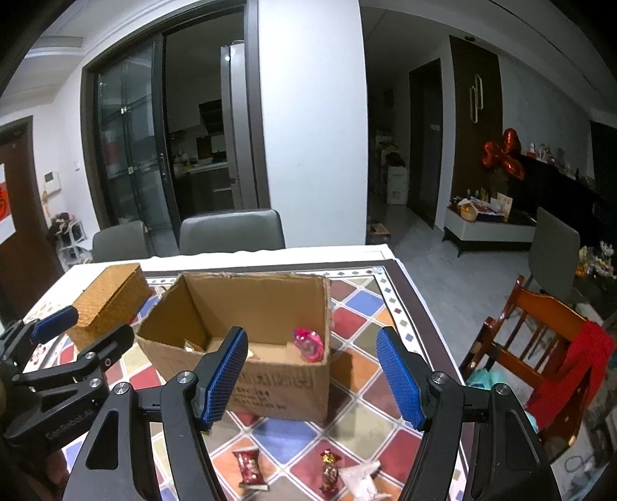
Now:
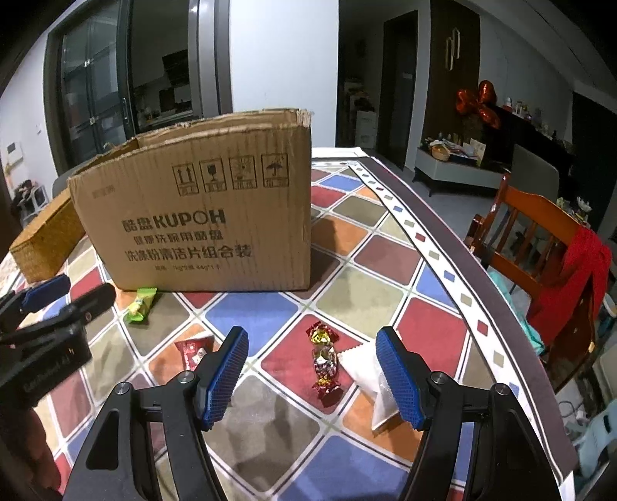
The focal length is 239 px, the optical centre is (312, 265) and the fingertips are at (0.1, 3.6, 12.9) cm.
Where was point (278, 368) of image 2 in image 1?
[301, 473]
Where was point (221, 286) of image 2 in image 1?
[263, 414]
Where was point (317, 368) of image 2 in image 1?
[324, 477]
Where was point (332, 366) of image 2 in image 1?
[333, 477]
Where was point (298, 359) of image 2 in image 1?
[314, 469]
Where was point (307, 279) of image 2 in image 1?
[325, 414]
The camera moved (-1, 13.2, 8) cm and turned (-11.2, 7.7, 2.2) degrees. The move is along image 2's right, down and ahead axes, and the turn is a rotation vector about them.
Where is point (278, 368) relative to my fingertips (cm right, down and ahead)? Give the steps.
Match in image 1: (301, 473)
Lens distortion: too large to triangulate
Depth: about 17.0 cm
Right of the camera: about -2.5 cm
Down from the camera: about 7.9 cm
Offset = (right, down, depth) - fingertips = (-2.5, 7.9, 17.0) - (0.1, 3.6, 12.9) = (-2.6, 4.3, 4.1) cm
Is that point where the fingertips would close? no
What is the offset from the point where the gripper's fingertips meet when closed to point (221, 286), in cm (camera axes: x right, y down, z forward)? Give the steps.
Match in image 1: (263, 414)
Lens distortion: too large to triangulate
Depth: about 21.6 cm
Right of the camera: about -8.7 cm
Down from the camera: about 2.0 cm
Offset = (right, down, depth) - fingertips = (-8.7, 2.0, 21.6) - (0.1, 3.6, 12.9) = (-8.8, -1.6, 8.7) cm
Is that point where the fingertips would close? no
